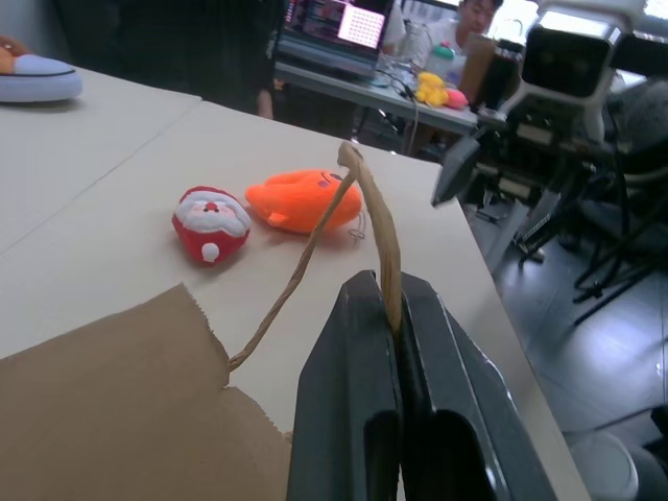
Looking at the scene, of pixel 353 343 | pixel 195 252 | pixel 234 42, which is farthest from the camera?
pixel 234 42

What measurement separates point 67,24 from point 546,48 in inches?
39.25

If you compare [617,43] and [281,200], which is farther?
[281,200]

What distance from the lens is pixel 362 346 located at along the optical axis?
6.4cm

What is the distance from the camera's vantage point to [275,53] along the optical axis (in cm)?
94.0

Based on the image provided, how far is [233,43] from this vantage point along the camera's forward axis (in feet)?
2.87

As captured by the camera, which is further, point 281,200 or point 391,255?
point 281,200

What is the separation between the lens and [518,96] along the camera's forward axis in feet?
0.79

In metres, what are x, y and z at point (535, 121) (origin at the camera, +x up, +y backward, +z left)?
(0.077, -0.240, -0.120)

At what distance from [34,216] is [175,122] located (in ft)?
1.00

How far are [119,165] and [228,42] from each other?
0.54 m

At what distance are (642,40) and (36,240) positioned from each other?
16.52 inches

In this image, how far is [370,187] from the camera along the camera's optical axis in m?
0.08

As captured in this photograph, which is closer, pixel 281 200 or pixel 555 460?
pixel 555 460

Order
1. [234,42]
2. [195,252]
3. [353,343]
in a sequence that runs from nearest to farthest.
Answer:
[353,343] < [195,252] < [234,42]

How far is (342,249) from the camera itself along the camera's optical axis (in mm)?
408

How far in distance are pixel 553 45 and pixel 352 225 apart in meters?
0.27

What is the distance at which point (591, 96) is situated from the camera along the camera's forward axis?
222 millimetres

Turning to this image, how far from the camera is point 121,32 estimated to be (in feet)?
2.82

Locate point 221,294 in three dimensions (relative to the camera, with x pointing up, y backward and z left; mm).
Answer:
(-32, -313, 84)

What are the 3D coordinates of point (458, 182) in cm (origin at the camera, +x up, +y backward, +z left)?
(4.3, -25.1, -7.8)

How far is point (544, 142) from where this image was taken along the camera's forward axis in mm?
242

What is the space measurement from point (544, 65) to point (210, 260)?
0.863 feet
